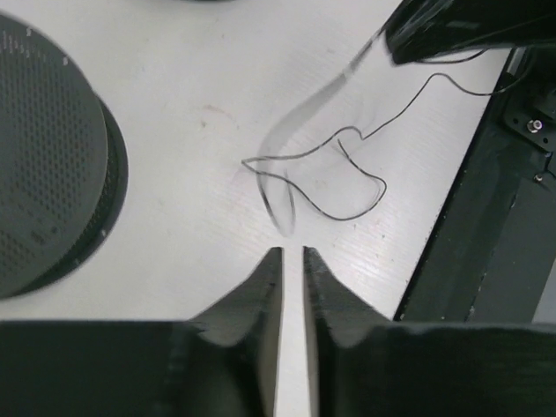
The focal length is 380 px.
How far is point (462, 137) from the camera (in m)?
0.39
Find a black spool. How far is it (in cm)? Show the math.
Position in the image: (12, 227)
Opposite edges: (24, 25), (24, 292)
Apparent span = 292 − 25 = 267 px
True span ≈ 17.4 cm
Depth = focal length × true span ÷ apparent span = 380 × 17.4 ÷ 267 = 24.8 cm
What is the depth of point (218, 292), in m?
0.32
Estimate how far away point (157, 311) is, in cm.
31.0
